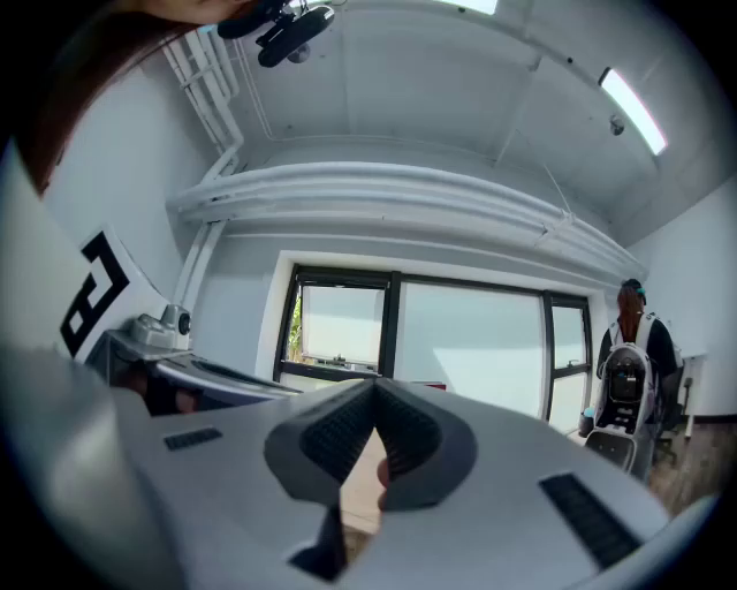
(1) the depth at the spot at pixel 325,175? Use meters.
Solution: 0.815 meters.
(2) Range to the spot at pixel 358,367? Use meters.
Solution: 1.554 meters.
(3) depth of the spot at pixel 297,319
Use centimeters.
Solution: 156.7 centimeters.
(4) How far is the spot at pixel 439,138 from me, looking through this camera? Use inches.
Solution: 55.8 inches.
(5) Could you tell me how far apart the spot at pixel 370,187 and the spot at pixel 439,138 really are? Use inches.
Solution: 53.9 inches.
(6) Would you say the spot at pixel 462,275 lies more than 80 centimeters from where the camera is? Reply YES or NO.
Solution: YES.
